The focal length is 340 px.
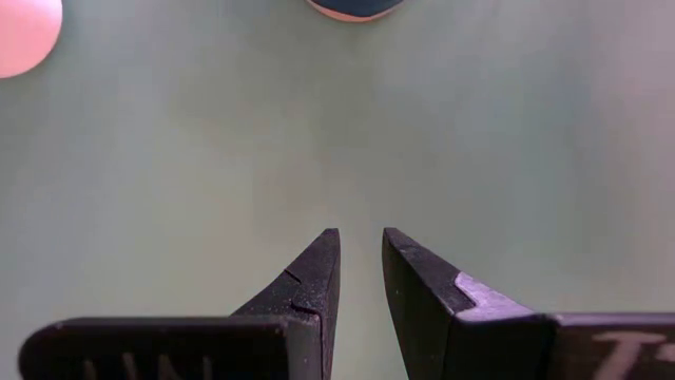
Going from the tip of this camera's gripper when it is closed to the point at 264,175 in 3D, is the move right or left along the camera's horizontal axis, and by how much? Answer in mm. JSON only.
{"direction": "left", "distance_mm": 72}

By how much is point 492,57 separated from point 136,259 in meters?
0.347

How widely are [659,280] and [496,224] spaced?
0.180m

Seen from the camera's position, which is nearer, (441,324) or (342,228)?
(441,324)

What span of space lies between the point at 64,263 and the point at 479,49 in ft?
1.288

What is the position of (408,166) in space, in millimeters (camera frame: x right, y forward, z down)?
(61, 296, -22)

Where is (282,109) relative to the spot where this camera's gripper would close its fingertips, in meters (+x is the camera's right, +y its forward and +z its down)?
(-0.056, 0.171, -0.086)

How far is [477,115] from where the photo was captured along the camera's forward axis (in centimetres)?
29.4

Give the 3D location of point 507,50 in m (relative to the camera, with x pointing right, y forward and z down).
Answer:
(0.144, 0.288, -0.120)

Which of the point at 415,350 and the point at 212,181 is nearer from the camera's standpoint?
the point at 415,350

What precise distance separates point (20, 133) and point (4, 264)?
110mm

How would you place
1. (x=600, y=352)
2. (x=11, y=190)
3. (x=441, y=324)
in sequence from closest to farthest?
(x=600, y=352) < (x=441, y=324) < (x=11, y=190)

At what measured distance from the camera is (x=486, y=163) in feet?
0.987

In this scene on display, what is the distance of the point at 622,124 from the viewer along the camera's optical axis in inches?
12.03

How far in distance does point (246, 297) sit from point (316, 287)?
0.836ft

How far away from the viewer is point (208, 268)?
0.964 ft

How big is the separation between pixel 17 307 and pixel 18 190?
3.96 inches

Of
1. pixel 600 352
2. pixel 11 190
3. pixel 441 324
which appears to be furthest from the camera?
pixel 11 190

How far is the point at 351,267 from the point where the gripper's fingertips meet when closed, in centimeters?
20.1

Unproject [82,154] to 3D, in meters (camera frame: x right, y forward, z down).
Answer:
(-0.206, 0.274, -0.030)

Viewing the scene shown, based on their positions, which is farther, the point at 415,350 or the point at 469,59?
the point at 469,59

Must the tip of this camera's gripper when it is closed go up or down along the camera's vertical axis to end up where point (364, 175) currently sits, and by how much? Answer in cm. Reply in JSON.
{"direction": "up", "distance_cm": 3.2}

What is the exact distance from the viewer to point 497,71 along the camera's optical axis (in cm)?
29.0

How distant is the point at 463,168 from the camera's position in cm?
30.0

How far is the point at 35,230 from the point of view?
280mm

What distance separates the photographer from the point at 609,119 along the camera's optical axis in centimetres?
30.4

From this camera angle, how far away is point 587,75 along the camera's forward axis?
29.7cm
